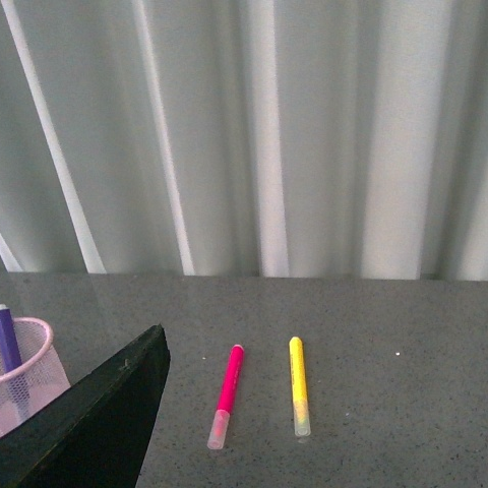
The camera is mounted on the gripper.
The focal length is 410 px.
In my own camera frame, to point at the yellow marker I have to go down.
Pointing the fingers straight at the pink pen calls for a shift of 8.1 cm left and 28.3 cm down.
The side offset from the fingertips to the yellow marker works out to 0.3 cm left.
